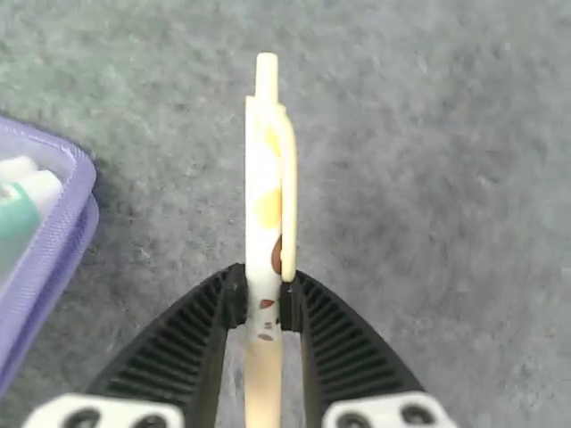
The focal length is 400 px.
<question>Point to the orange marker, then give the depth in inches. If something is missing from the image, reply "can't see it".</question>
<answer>can't see it</answer>
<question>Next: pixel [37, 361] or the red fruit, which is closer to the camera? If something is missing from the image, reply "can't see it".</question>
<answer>can't see it</answer>
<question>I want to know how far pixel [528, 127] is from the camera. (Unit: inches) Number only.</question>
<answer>7.9</answer>
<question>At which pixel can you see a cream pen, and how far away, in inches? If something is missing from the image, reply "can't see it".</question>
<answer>[265, 179], 4.7 in</answer>
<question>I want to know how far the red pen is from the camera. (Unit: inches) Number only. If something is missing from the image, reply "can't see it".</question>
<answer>can't see it</answer>
